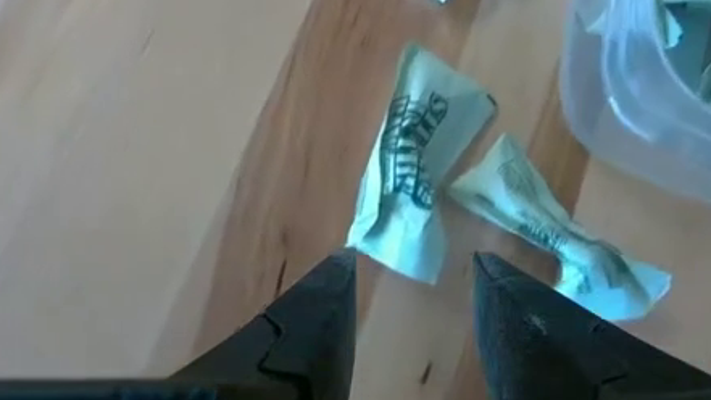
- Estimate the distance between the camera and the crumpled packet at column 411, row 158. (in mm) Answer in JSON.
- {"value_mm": 127}
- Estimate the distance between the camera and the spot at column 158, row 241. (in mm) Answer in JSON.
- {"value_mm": 128}
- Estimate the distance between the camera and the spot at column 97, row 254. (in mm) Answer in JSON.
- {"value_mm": 126}
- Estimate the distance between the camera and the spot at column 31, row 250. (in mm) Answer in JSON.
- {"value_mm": 125}
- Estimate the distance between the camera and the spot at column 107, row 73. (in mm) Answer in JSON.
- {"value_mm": 134}
